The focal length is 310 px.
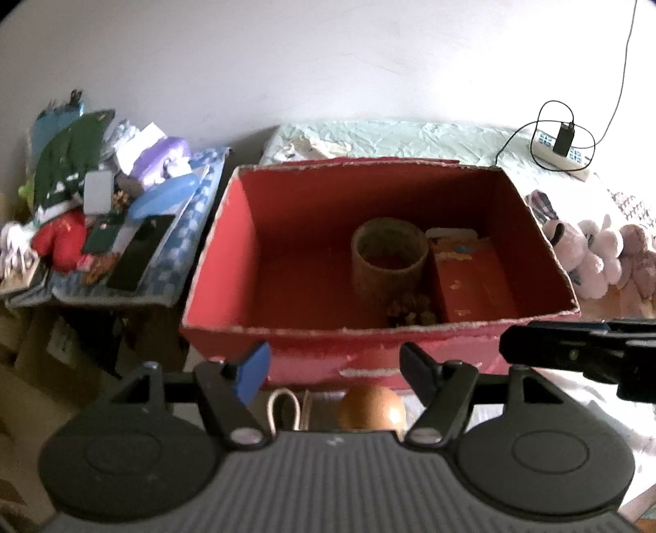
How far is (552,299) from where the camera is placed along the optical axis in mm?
212

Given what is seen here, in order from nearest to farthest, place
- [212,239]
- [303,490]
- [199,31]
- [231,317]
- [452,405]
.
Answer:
[303,490], [452,405], [212,239], [231,317], [199,31]

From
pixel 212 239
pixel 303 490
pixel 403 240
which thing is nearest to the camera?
pixel 303 490

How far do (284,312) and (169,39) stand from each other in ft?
2.179

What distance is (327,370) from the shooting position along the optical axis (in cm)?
22.3

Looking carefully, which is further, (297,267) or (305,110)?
(305,110)

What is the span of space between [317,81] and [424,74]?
0.236 meters

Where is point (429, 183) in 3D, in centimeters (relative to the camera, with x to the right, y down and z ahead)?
(9.8, -9.6, 31.1)

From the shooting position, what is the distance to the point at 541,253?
0.228 metres

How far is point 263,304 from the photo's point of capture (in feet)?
1.120

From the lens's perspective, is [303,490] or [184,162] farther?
[184,162]

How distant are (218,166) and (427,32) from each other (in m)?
0.524

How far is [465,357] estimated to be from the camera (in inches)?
8.26

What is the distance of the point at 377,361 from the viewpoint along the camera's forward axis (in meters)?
0.209

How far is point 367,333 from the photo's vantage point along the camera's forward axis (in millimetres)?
180

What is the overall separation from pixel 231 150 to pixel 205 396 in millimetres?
678

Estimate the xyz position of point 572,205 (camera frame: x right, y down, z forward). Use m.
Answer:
(0.450, -0.127, 0.448)

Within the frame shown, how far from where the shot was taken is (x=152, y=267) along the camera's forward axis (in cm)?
40.4

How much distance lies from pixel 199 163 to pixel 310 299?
0.441 meters

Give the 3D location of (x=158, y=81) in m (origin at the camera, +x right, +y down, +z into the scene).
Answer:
(-0.432, -0.459, 0.533)

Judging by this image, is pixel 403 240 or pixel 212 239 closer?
pixel 212 239

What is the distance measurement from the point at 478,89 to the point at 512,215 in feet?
1.583

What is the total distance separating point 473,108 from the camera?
0.599 meters
